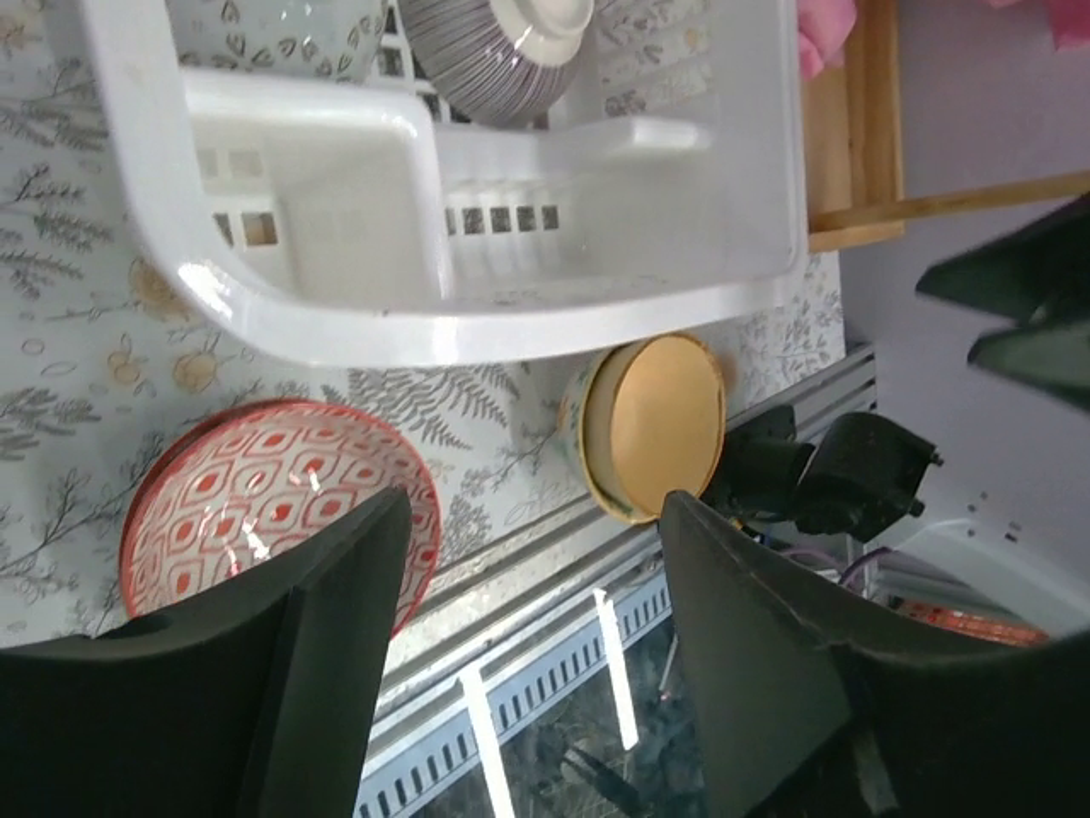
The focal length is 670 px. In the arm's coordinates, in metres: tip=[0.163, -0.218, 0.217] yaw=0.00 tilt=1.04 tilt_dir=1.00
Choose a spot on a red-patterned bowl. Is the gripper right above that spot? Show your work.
Red-patterned bowl: pixel (275, 472)
Where the gripper would land: (258, 445)
Gap right in the picture ≈ 0.010 m
Gap up in the picture ≈ -0.013 m
Picture right, in the arm's axes = (cos(yaw), sin(yaw)) = (cos(0.00), sin(0.00)) = (1.000, 0.000)
Picture up, in the arm's axes = (-sin(yaw), cos(yaw)) = (0.000, 1.000)
Move = gap right × picture right + gap up × picture up = 0.010 × (1.000, 0.000) + (-0.013) × (0.000, 1.000) = (0.010, -0.013) m
New position = tip + move = (0.163, -0.218) + (0.010, -0.013) = (0.173, -0.231) m
Distance to move = √(0.010² + (-0.013)²) = 0.016 m
Lined up (within 0.02 m)? 0.016 < 0.02, so yes
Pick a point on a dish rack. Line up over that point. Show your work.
Dish rack: pixel (343, 229)
Where the gripper would land: (258, 445)
Gap right in the picture ≈ 0.028 m
Gap up in the picture ≈ 0.089 m
Picture right, in the arm's axes = (cos(yaw), sin(yaw)) = (cos(0.00), sin(0.00)) = (1.000, 0.000)
Picture up, in the arm's axes = (-sin(yaw), cos(yaw)) = (0.000, 1.000)
Move = gap right × picture right + gap up × picture up = 0.028 × (1.000, 0.000) + 0.089 × (0.000, 1.000) = (0.028, 0.089) m
New position = tip + move = (0.163, -0.218) + (0.028, 0.089) = (0.191, -0.129) m
Distance to move = √(0.028² + 0.089²) = 0.093 m
Lined up before the move (within 0.02 m)? 0.093 ≥ 0.02, so no
